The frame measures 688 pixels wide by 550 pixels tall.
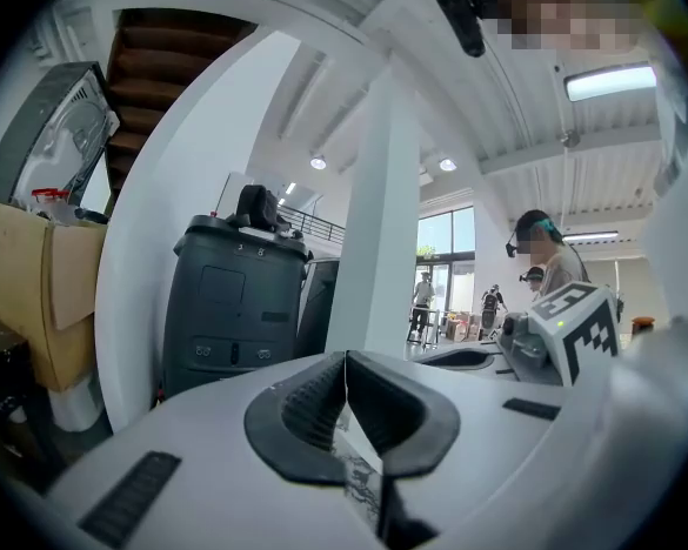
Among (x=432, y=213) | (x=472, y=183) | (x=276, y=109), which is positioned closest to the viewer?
(x=472, y=183)

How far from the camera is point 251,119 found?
4.450 feet

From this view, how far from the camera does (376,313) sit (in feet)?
1.78

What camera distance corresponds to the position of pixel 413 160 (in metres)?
0.68

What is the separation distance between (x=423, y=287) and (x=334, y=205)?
13.951 feet

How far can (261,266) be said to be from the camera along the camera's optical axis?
25.56 inches

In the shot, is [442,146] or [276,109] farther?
[276,109]

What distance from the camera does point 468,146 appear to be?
4.653 ft

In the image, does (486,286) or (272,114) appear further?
(486,286)

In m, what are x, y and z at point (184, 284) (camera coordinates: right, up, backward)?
(-0.557, -0.040, -0.496)

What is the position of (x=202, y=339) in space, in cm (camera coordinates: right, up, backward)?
(-50.0, -23.2, -51.6)

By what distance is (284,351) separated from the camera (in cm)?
70.4

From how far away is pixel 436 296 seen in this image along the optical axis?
5.85 m

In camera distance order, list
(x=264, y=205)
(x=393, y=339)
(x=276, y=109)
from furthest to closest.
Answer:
1. (x=276, y=109)
2. (x=264, y=205)
3. (x=393, y=339)

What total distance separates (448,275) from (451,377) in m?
6.62

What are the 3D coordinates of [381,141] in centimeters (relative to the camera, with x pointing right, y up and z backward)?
(16.2, 57.3, -64.1)

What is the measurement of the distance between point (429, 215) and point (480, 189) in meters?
5.07

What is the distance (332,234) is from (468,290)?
16.727 ft

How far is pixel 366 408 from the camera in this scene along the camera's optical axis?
8.5 centimetres

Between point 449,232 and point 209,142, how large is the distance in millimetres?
6920

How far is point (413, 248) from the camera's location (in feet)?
2.11

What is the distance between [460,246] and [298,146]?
6279mm

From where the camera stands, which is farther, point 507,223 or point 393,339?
point 507,223
